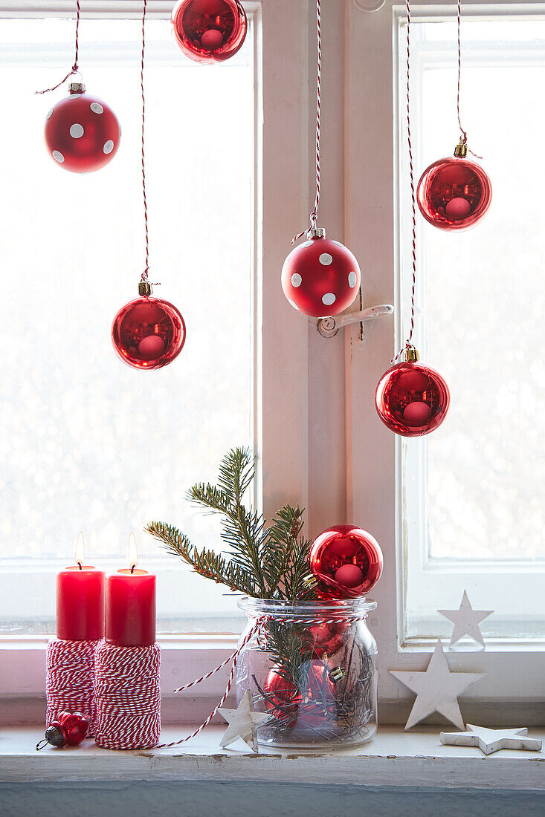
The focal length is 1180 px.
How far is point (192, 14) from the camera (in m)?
0.845
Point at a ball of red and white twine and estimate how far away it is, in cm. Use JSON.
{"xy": [127, 696], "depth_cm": 93.2}
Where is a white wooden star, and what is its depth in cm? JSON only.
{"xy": [492, 740], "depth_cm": 95.3}
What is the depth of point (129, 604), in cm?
94.1
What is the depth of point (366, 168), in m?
1.039
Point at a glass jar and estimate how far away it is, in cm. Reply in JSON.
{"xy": [310, 671], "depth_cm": 92.1}
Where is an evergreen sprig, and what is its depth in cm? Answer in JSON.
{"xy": [244, 538], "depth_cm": 96.0}
